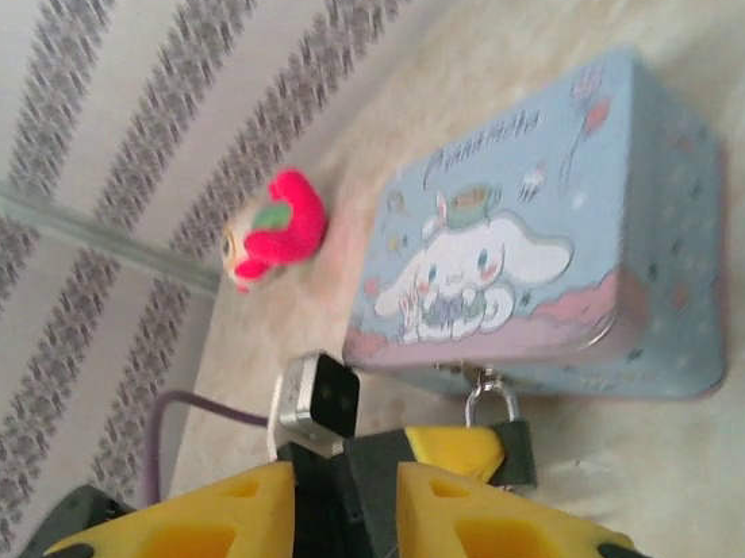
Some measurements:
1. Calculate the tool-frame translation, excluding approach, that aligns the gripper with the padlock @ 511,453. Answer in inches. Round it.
3 inches to the right; 4 inches down.
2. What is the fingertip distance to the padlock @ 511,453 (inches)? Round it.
Roughly 6 inches.
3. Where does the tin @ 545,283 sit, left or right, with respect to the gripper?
Right.
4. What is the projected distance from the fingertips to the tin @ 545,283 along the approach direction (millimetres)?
Roughly 113 millimetres.
